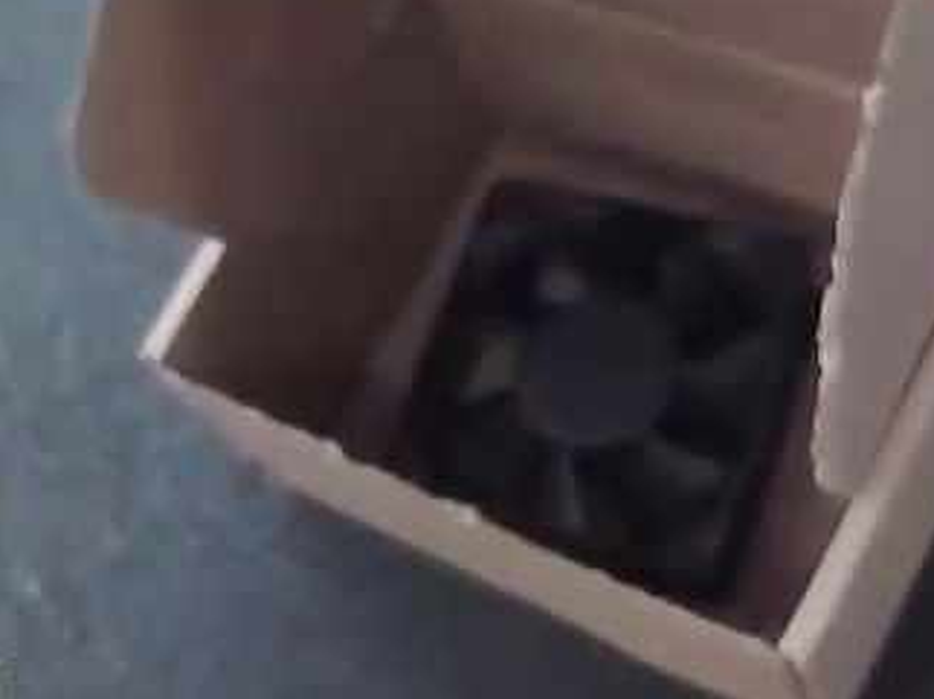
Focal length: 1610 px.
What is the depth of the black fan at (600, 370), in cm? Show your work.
Actual span ≈ 9.3 cm
Endpoints: (441, 316), (779, 431)
Span in pixels = √((779 - 441)² + (431 - 316)²) = 357 px
Depth = focal length · actual span / span in pixels = 1610 · 9.3 / 357 = 41.9 cm
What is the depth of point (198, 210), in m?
0.364
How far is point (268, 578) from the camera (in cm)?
44.2
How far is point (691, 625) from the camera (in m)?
0.329
